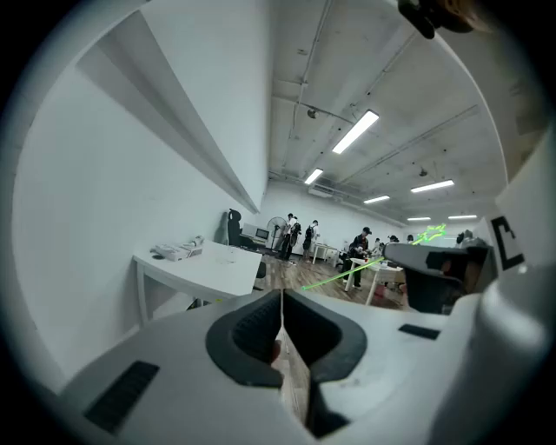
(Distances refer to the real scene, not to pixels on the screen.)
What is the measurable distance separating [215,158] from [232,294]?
1034 millimetres

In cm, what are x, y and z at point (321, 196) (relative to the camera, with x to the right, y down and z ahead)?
(178.0, -106.6, 526.3)

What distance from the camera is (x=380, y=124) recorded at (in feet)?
5.841

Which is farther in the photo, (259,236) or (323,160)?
(323,160)

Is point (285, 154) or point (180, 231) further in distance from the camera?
point (285, 154)

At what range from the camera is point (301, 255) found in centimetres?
532.8

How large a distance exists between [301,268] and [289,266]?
358 mm

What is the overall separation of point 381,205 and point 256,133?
620.5 centimetres

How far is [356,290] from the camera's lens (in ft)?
8.677

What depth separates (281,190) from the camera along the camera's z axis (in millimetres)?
5280

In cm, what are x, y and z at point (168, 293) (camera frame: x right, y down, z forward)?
(-80.1, 51.7, 71.7)

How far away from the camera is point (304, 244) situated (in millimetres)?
4526

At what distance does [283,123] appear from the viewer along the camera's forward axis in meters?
2.422

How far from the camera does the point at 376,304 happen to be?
80.97 inches

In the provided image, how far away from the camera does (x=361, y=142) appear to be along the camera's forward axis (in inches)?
102.25

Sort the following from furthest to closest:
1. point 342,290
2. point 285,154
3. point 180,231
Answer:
point 285,154 → point 342,290 → point 180,231

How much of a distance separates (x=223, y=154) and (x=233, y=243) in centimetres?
107.5

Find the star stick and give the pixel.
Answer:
[334,276]
